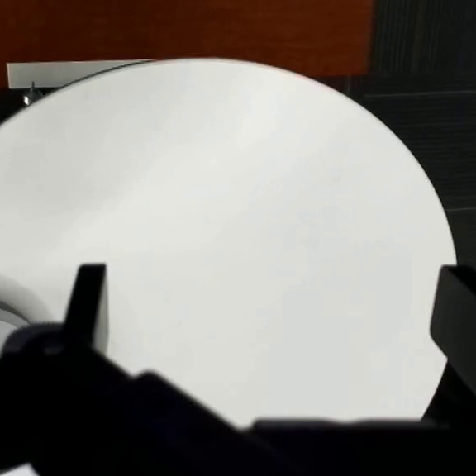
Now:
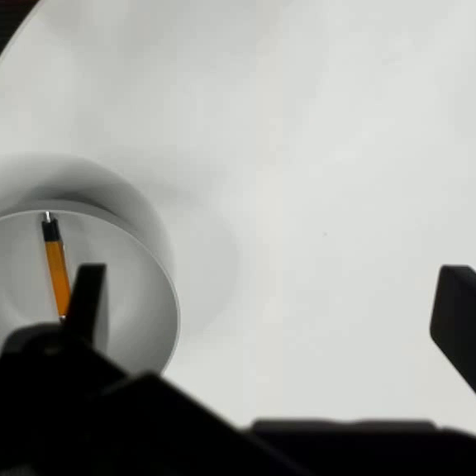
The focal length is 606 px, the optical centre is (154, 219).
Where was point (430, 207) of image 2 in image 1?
[258, 303]
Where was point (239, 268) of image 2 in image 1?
[117, 351]
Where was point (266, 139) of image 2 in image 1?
[134, 255]
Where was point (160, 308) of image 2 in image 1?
hidden
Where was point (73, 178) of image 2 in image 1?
out of view
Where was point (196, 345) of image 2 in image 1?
hidden
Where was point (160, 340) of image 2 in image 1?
hidden
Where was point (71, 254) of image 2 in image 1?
out of view
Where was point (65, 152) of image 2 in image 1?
out of view
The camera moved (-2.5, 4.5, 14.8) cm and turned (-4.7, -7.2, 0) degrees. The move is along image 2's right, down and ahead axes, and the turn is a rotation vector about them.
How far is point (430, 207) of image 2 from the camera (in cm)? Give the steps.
In image 1: (258, 303)
Lens distortion: small
With the camera's turn undone = (258, 303) rotated by (4.7, 7.2, 0) degrees = (337, 254)
Disparity in x = 337 − 430 = -93 px
Pixels from centre = 337 − 154 = 183 px
Depth = (focal length × move right − pixels from centre × move ahead) / disparity = (606 × (-2.5) − 183 × 14.8) / (-93) = (-1515 − 2708.4) / (-93) = -4223.4 / (-93) = 45.4 cm
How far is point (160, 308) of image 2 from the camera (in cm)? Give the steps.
In image 1: hidden, so can't triangulate
Depth ≈ 44.0 cm
